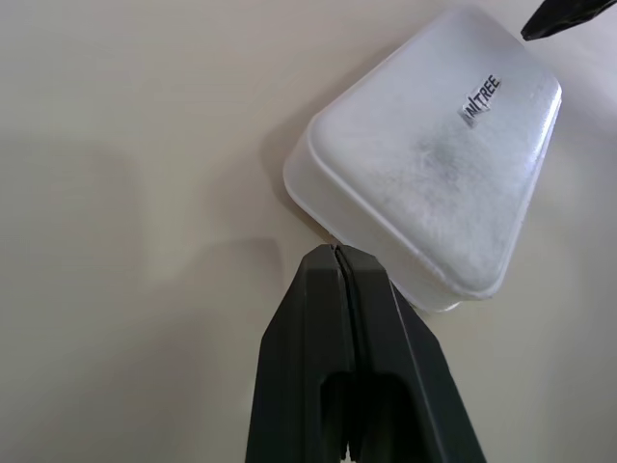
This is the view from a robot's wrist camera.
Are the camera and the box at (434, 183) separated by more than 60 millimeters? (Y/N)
Y

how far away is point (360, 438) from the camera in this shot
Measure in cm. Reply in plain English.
The distance between the lens and point (360, 438) is 6.4 centimeters.

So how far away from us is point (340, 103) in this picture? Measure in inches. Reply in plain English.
From where the picture was taken, point (340, 103) is about 5.0 inches away.

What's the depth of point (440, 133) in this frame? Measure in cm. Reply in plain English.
Point (440, 133) is at a depth of 13.7 centimeters.

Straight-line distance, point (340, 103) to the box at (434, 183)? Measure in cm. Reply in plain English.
The vector from point (340, 103) to the box at (434, 183) has a length of 4.1 centimeters.

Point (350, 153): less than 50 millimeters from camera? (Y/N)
N

